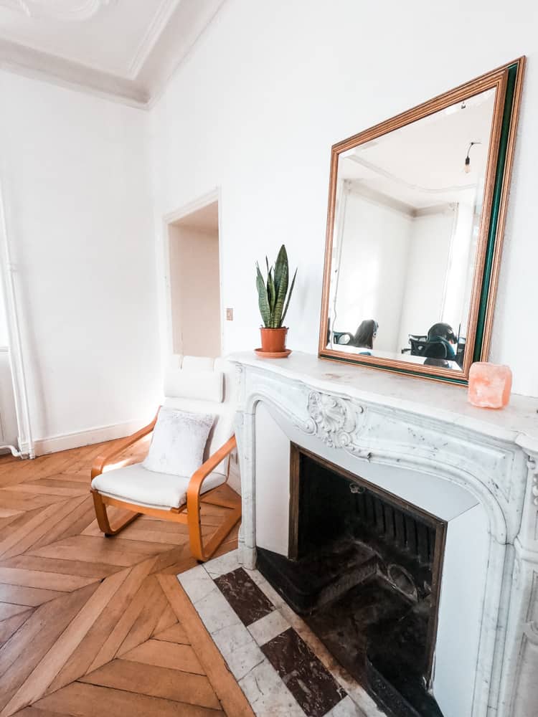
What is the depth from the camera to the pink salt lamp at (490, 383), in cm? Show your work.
Edge pixels: (490, 362), (490, 409)
Physical size across the view: about 11.8 cm
Size in the image = 409 - 362 = 47 px
Focal length: about 330 px
Distance from the camera = focal length * physical size / size in the image = 330 * 11.8 / 47 = 82.9 cm
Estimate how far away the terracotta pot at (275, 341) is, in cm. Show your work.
Edge pixels: (260, 340), (286, 340)
Physical size across the view: about 11.8 cm
Size in the image = 286 - 260 = 26 px
Distance from the camera = focal length * physical size / size in the image = 330 * 11.8 / 26 = 149.8 cm
